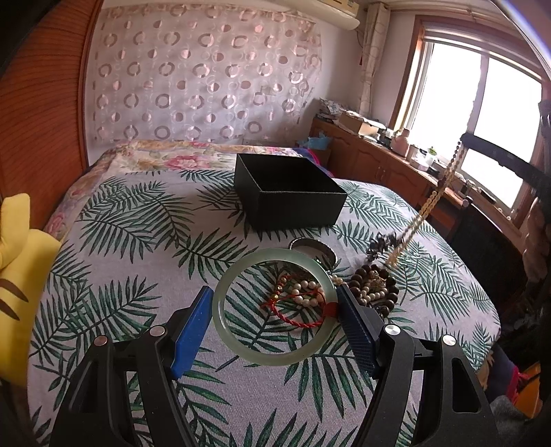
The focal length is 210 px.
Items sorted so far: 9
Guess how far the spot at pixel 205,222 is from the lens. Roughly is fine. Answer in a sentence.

The z-distance from the camera to the spot at pixel 205,222 is 10 in.

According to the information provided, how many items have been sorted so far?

9 items.

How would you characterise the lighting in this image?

The scene is well lit, with bright daylight entering through the window on the right.

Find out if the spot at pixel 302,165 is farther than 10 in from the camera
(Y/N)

Y

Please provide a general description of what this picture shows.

The picture shows an indoor room in which a surface covered with leaf-patterned fabric holds a black open box and beaded jewellery, with a pale ring near the gripper in the foreground.

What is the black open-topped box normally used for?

Holding or storing items.

